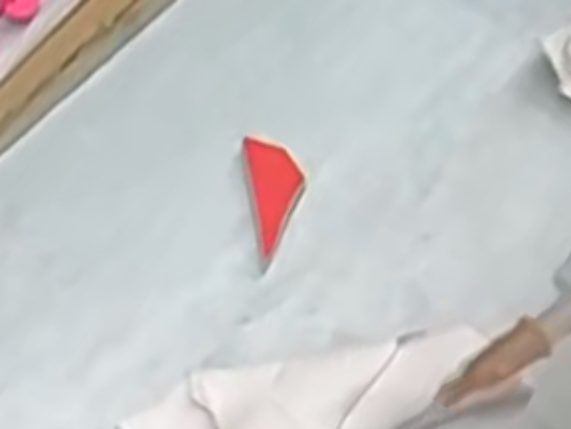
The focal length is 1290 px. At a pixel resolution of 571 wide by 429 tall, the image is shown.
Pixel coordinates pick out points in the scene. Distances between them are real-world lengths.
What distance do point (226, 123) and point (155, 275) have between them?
0.175 ft

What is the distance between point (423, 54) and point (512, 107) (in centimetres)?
3.2

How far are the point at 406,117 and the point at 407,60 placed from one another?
2.0 cm

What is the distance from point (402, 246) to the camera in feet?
1.16

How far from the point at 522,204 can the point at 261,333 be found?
83 millimetres

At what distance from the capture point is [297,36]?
1.268 feet

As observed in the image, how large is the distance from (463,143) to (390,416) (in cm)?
9.5

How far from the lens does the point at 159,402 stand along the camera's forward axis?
319 millimetres

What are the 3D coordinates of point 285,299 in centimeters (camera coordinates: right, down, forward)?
(0.0, 2.2, 34.0)

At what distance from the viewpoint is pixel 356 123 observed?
37.3cm

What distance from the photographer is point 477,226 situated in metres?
0.36

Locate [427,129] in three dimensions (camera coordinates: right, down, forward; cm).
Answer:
(4.1, -2.5, 37.2)

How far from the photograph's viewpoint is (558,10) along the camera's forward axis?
402mm

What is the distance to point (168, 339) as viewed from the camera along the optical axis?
0.33m

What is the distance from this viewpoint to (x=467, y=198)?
1.184ft

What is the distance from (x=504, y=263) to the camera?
1.139ft

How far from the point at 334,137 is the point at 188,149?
0.04m

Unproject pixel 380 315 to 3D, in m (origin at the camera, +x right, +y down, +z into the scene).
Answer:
(0.025, 0.027, 0.341)
